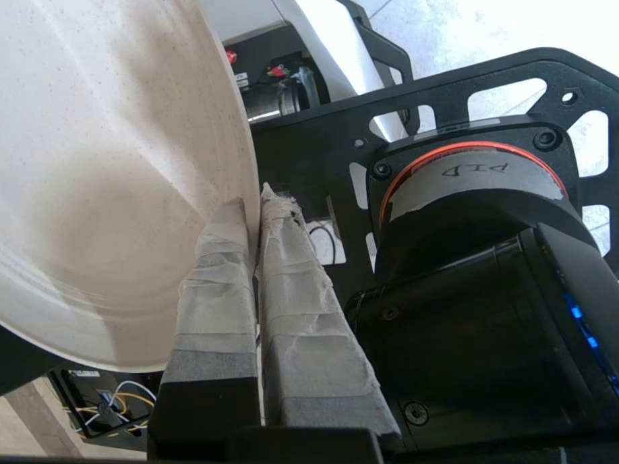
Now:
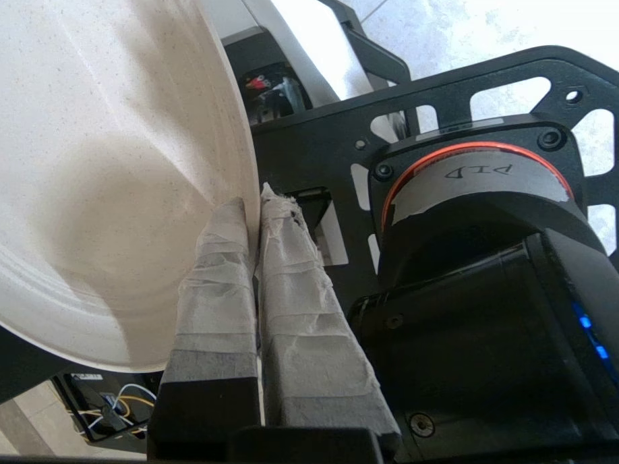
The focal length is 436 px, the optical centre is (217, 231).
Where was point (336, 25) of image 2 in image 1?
[349, 20]
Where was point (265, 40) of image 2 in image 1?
[288, 32]
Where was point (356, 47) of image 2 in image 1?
[365, 40]
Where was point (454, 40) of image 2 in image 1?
[449, 36]
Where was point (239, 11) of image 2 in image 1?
[266, 6]
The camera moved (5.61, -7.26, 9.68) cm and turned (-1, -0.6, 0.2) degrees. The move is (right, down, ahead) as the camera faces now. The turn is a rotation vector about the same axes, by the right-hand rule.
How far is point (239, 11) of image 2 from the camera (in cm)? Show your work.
Match in image 1: (266, 6)
Lens distortion: small
With the camera's turn undone = (266, 6) rotated by (1, 0.6, -0.2) degrees = (270, -4)
Disparity in x = 270 - 239 = 31 px
Pixels from centre = 270 - 217 = 53 px
Depth = (focal length * move right - pixels from centre * move ahead) / disparity = (436 * 5.61 - 53 * 9.68) / 31 = (2445.96 - 513.04) / 31 = 1932.92 / 31 = 62.4 cm
